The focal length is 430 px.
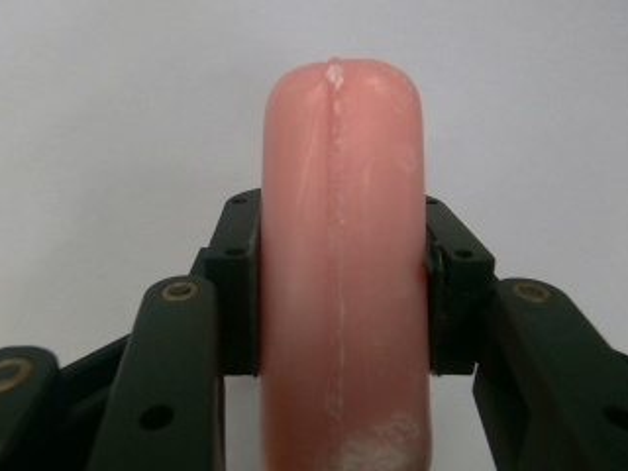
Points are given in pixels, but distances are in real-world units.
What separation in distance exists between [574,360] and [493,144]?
0.134m

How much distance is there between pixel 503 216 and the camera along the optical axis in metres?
0.172

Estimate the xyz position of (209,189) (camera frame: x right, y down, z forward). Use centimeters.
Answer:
(-3.9, -1.7, 15.8)

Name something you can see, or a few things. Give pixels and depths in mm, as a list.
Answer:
- pink sausage (340, 273): 78 mm

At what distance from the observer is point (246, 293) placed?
0.261ft

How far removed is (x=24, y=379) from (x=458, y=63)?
18.5 centimetres

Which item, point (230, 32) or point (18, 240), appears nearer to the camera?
point (18, 240)

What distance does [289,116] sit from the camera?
83mm

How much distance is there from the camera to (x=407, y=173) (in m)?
0.082

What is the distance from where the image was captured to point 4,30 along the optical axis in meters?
0.158

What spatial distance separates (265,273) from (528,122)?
0.491 ft

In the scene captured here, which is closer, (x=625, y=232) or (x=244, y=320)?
(x=244, y=320)

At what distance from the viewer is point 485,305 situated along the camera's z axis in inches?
3.14

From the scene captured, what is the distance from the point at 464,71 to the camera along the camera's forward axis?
0.594 ft

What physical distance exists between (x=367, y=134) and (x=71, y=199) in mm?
119

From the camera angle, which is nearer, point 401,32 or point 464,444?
point 464,444

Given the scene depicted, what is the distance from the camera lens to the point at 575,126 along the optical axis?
184mm

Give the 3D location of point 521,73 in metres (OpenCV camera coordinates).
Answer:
(0.089, -0.070, 0.184)
